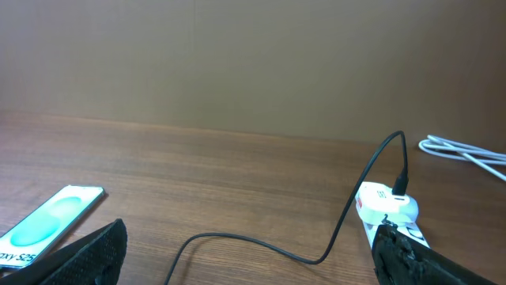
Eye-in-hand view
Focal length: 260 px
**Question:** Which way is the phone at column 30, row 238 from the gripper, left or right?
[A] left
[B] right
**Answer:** [A] left

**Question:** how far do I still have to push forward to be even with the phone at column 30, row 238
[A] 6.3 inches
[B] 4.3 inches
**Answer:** [A] 6.3 inches

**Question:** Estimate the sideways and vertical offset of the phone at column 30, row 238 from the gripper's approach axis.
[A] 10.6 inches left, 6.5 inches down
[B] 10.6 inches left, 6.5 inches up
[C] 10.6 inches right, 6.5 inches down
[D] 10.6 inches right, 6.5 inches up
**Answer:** [A] 10.6 inches left, 6.5 inches down

